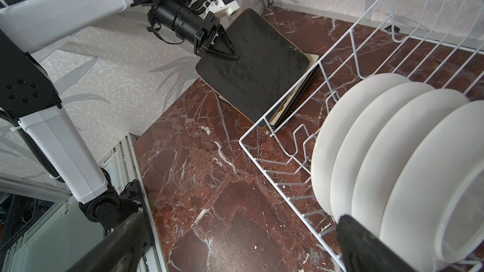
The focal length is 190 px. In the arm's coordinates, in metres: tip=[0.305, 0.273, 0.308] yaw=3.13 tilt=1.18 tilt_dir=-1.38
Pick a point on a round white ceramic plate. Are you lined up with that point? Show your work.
Round white ceramic plate: at (368, 89)
Where the gripper would land if lowered vertically: (319, 256)
Offset right in the image ≈ 0.111 m
Offset up in the image ≈ 0.132 m
Image right, in the arm's axes = (cos(yaw), sin(yaw)) = (cos(3.13), sin(3.13)) = (-1.000, 0.012)
Image up, in the arm's axes = (-sin(yaw), cos(yaw)) = (-0.012, -1.000)
Move = offset right × image right + offset up × image up = 0.111 × (-1.000, 0.012) + 0.132 × (-0.012, -1.000) = (-0.113, -0.131) m
Goal = tip + move = (0.305, 0.273) + (-0.113, -0.131) = (0.192, 0.142) m
Length of the move = √((-0.113)² + (-0.131)²) = 0.173 m
Lined up (within 0.02 m)? 0.173 ≥ 0.02, so no
